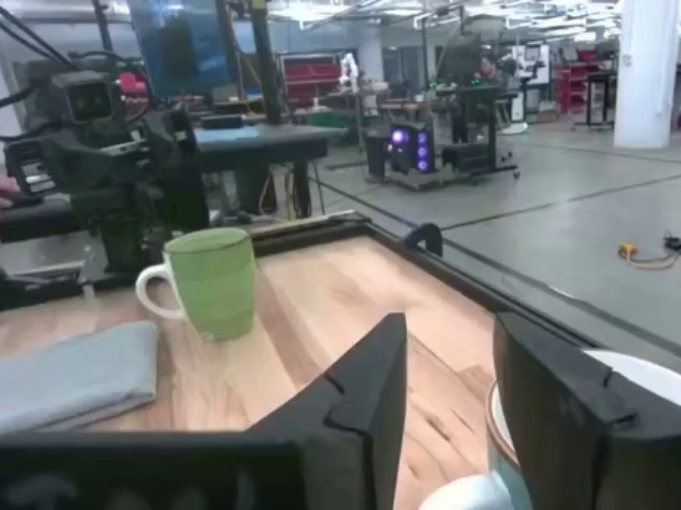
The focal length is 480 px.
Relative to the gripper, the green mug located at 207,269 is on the left.
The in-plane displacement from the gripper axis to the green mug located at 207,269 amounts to 204 mm left and 128 mm down.
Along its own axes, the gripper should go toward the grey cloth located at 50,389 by 314 mm left and 202 mm down.
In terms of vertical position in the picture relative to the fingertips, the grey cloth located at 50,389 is further down.
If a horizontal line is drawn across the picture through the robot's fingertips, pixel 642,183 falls above it.
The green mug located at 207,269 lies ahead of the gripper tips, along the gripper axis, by 335 mm.
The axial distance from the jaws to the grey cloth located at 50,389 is 242 mm.
